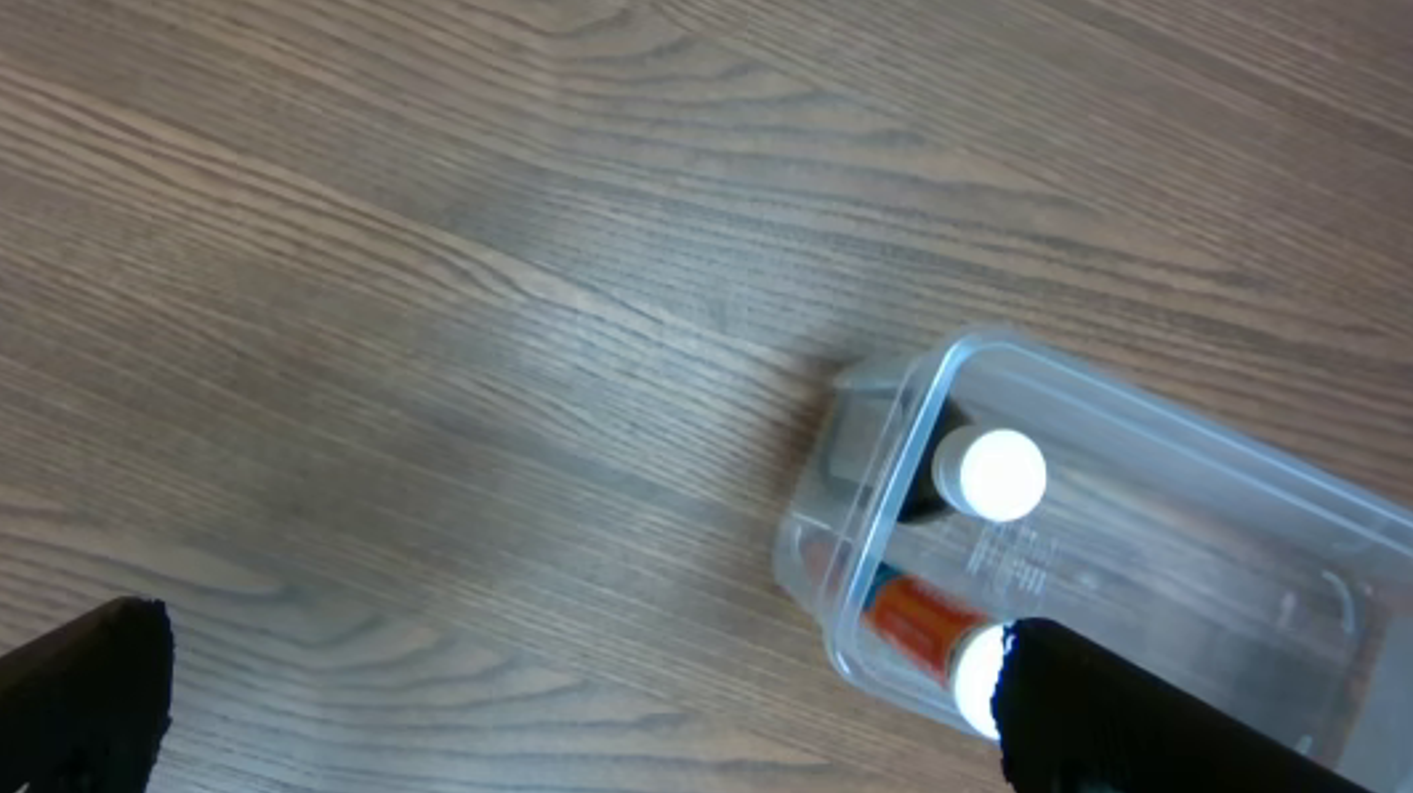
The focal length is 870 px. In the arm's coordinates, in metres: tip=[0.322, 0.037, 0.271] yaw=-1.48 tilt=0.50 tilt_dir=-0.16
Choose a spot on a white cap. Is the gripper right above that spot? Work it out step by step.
White cap: at (988, 459)
Where the gripper would land: (489, 438)
Offset right in the image ~ 0.157 m
Offset up in the image ~ 0.003 m
Image right, in the arm's axes = (cos(yaw), sin(yaw)) = (cos(-1.48), sin(-1.48)) = (0.091, -0.996)
Image up, in the arm's axes = (-sin(yaw), cos(yaw)) = (0.996, 0.091)
Move = offset right * image right + offset up * image up = 0.157 * (0.091, -0.996) + 0.003 * (0.996, 0.091) = (0.017, -0.156) m
Goal = tip + move = (0.322, 0.037) + (0.017, -0.156) = (0.339, -0.119) m
Distance to move = sqrt(0.017**2 + (-0.156)**2) = 0.157 m
Lined up (within 0.02 m)? 0.157 >= 0.02, so no
